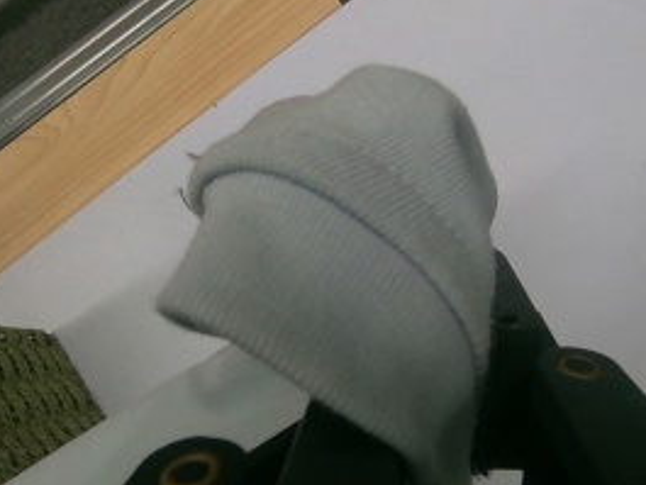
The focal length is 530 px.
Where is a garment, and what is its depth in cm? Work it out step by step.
Location: (335, 274)
Opposite edges: (175, 271), (489, 316)
Span in the image = √((489 − 175)² + (316 − 271)²) = 317 px
Actual span ≈ 4.6 cm
Depth = focal length × actual span ÷ span in the image = 530 × 4.6 ÷ 317 = 7.7 cm
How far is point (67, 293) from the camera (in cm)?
34.8
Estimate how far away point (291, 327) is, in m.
0.07
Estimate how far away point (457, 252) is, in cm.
7.8
